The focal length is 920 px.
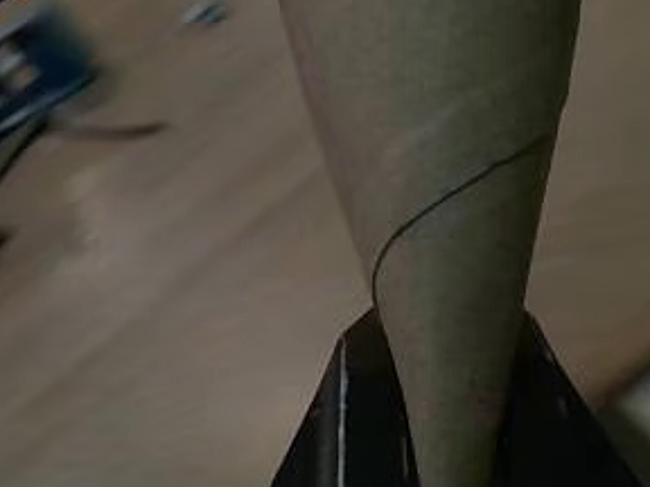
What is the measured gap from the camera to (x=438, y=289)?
0.262 feet

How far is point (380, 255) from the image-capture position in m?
0.084

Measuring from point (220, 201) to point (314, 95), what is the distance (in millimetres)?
316

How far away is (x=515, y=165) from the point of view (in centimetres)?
8.4

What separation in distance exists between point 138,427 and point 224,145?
17.9 centimetres

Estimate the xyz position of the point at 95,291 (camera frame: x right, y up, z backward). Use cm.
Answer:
(-10.0, -2.1, -40.3)

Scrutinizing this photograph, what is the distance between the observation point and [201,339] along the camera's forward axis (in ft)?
1.095

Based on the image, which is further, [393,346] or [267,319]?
[267,319]

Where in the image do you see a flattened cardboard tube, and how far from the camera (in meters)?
(432,89), 0.086 meters

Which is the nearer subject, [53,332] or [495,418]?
[495,418]

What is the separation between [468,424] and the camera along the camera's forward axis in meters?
0.076

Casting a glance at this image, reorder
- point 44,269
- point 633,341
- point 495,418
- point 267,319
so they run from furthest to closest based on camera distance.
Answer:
point 44,269 > point 267,319 > point 633,341 > point 495,418

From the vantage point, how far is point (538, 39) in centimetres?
8.8

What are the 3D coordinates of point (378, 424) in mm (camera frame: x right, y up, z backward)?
(4, -15, -75)

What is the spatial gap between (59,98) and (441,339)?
1.967 ft

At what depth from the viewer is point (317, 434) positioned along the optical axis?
77 mm

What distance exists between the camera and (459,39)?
0.284 feet
